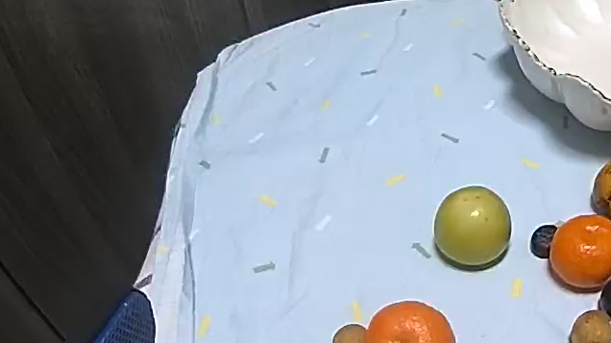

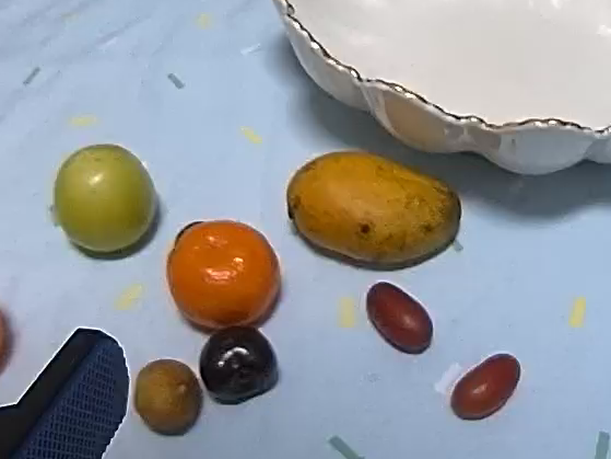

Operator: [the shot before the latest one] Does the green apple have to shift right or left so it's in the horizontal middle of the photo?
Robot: Left.
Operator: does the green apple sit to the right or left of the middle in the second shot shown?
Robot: Left.
